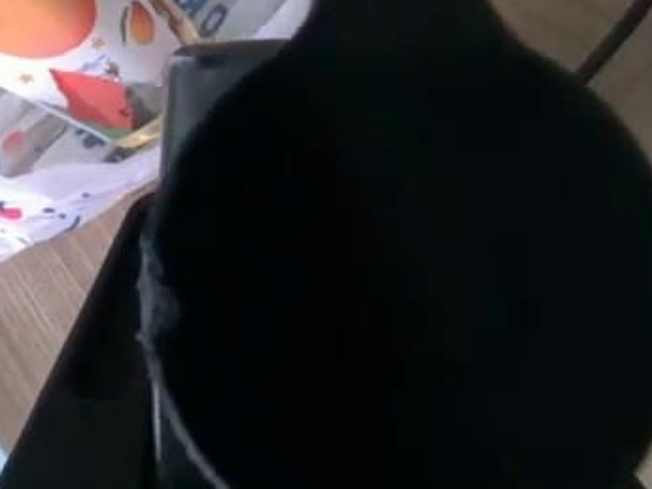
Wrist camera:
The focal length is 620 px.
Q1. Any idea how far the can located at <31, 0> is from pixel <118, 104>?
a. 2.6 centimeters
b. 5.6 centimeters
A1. b. 5.6 centimeters

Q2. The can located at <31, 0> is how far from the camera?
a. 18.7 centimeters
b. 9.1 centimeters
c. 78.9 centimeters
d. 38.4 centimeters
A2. a. 18.7 centimeters

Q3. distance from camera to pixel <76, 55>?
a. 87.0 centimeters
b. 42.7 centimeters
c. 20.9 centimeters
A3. c. 20.9 centimeters

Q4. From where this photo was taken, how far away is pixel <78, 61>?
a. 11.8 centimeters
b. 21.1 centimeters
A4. b. 21.1 centimeters

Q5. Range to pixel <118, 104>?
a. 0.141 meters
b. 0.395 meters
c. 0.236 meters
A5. c. 0.236 meters

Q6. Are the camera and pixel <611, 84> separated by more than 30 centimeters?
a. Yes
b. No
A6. b. No

